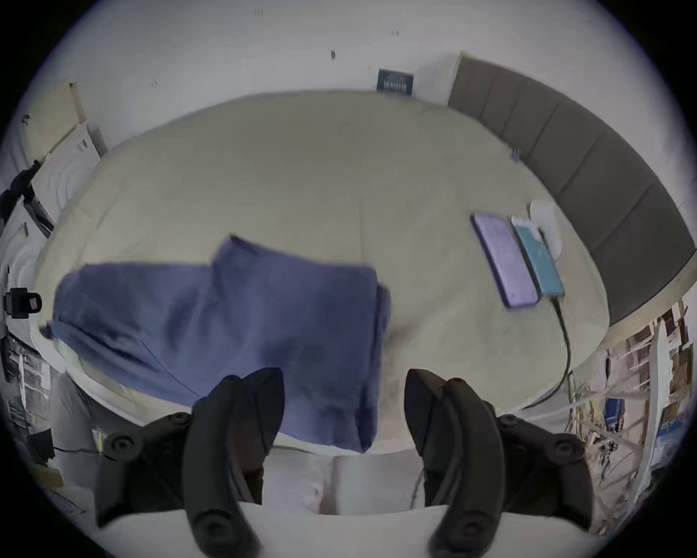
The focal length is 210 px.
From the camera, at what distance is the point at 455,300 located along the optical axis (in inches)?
9.22

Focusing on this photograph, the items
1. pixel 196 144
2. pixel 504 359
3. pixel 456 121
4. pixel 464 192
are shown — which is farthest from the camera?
pixel 456 121

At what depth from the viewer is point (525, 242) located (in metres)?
0.29

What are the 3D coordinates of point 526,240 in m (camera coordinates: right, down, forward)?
(0.326, -0.070, 0.289)

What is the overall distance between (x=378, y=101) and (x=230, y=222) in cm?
73.9

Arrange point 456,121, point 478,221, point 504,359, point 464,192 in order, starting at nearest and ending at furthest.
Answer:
1. point 504,359
2. point 478,221
3. point 464,192
4. point 456,121

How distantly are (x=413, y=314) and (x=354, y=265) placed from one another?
0.282 ft

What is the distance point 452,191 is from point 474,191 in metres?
0.06

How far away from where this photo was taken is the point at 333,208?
284 mm

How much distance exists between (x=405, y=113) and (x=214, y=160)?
0.58 m

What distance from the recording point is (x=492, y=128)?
48.8cm

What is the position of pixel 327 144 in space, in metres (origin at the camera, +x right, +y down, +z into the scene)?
(-0.042, -0.276, 0.373)

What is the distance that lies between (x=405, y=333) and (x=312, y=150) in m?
0.37

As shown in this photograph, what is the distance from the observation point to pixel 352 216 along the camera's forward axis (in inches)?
11.02

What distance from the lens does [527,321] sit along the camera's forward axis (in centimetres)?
22.4

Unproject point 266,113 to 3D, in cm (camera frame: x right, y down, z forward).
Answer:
(-25.4, -51.3, 48.7)

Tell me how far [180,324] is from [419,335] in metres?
0.26

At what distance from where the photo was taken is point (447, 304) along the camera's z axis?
0.23 meters

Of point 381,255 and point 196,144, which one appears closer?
point 381,255

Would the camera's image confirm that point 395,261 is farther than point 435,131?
No

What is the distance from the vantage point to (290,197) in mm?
291

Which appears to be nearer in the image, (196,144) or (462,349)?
(462,349)

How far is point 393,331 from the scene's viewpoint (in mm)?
213
